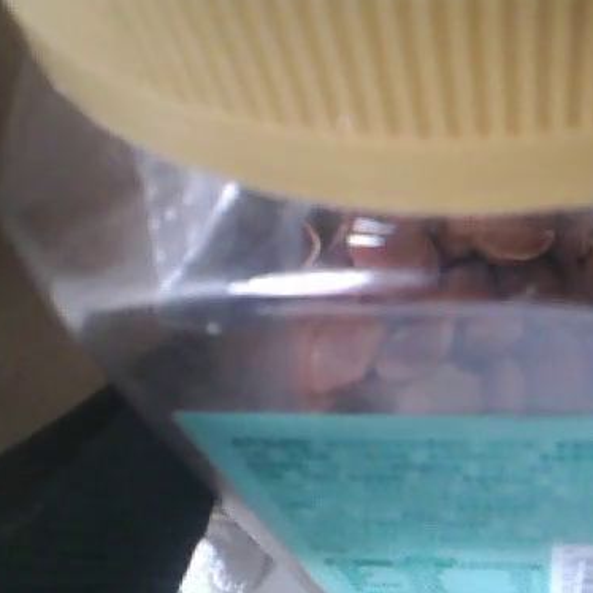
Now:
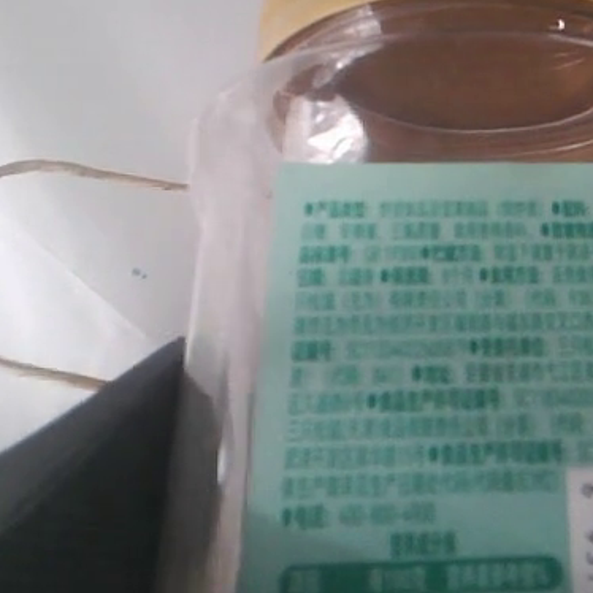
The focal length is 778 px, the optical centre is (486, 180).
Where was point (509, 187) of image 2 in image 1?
moved
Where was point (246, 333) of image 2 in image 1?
moved
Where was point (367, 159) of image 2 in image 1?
moved
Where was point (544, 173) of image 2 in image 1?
moved
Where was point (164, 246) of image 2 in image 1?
out of view
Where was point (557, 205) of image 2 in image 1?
moved
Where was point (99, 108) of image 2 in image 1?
out of view
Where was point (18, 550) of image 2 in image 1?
on the gripper
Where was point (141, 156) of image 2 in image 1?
out of view
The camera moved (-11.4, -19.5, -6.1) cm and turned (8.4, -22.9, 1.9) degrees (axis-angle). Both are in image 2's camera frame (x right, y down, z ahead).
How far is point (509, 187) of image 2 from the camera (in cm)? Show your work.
In image 1: it moved, so can't triangulate
Estimated depth ≈ 8.5 cm
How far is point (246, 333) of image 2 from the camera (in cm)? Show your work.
In image 1: it moved, so can't triangulate
Estimated depth ≈ 7.9 cm
